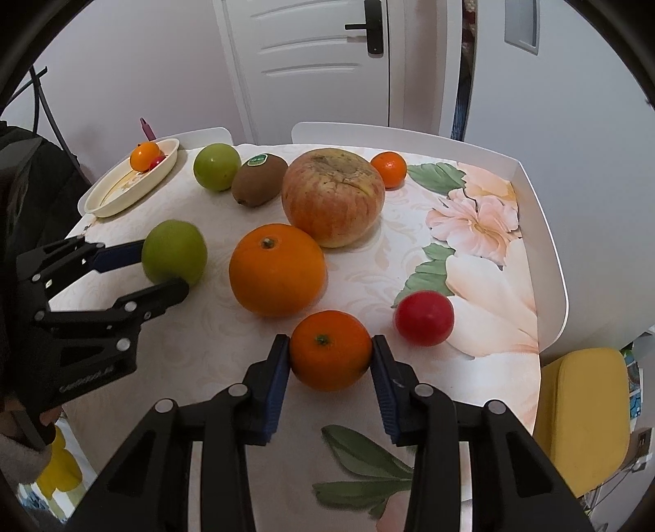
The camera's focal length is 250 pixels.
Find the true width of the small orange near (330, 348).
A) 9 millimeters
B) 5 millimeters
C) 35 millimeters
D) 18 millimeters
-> C
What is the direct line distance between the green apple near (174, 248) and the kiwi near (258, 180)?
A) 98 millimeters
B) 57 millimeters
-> A
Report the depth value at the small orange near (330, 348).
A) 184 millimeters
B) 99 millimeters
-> B
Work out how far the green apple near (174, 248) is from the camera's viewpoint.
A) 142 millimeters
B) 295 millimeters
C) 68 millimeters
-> A
